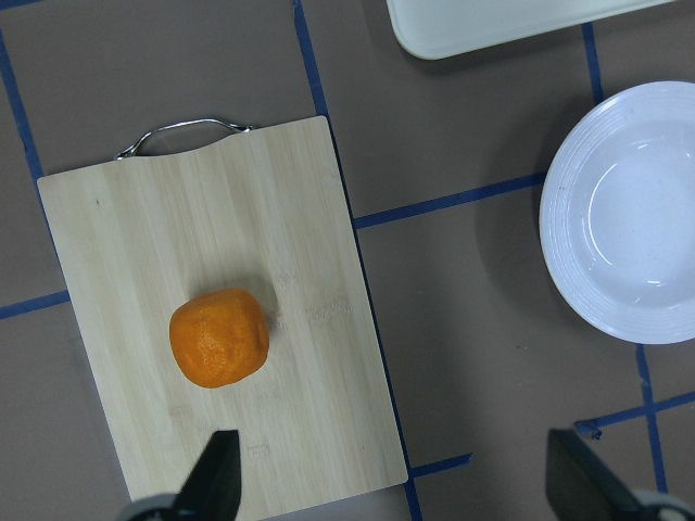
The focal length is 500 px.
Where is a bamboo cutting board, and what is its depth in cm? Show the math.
Pixel: (244, 211)
Edges: (90, 362), (366, 297)
Size in pixels = √((366 − 90)² + (362 − 297)²) = 284 px
Actual size ≈ 24.2 cm
Depth = focal length × actual size / size in pixels = 500 × 24.2 / 284 = 42.6 cm
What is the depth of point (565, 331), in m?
0.463
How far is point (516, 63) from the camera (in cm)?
43.4
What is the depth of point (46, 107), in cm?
41.3
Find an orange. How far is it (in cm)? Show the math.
Pixel: (218, 330)
Edges: (173, 351), (266, 325)
Size in pixels = √((266 − 173)² + (351 − 325)²) = 97 px
Actual size ≈ 7.0 cm
Depth = focal length × actual size / size in pixels = 500 × 7.0 / 97 = 36.1 cm
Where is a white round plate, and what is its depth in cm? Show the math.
Pixel: (619, 189)
Edges: (617, 94), (617, 337)
Size in pixels = 337 − 94 = 243 px
Actual size ≈ 20.2 cm
Depth = focal length × actual size / size in pixels = 500 × 20.2 / 243 = 41.6 cm
